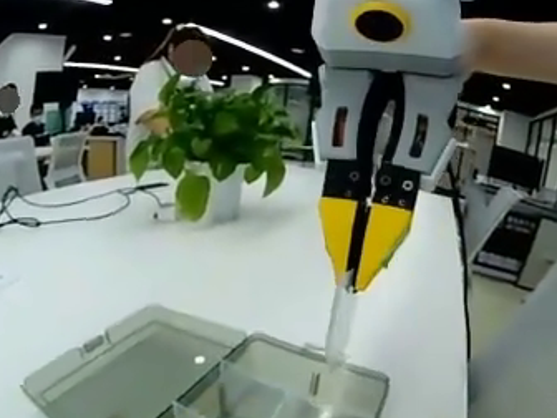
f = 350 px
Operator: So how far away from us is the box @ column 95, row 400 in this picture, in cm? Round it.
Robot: 19 cm.
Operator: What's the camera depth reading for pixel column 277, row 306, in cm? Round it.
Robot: 41 cm.
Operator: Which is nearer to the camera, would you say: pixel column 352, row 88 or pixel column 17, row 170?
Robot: Pixel column 352, row 88.
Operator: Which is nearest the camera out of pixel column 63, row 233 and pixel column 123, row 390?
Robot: Pixel column 123, row 390.
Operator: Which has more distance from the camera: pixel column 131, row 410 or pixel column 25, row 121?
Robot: Pixel column 25, row 121.
